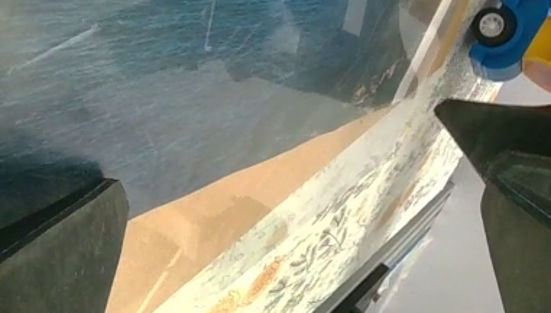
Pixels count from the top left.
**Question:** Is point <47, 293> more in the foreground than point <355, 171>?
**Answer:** Yes

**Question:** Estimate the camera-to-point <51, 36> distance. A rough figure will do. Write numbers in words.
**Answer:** Eleven centimetres

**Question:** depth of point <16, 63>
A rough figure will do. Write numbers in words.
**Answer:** Eleven centimetres

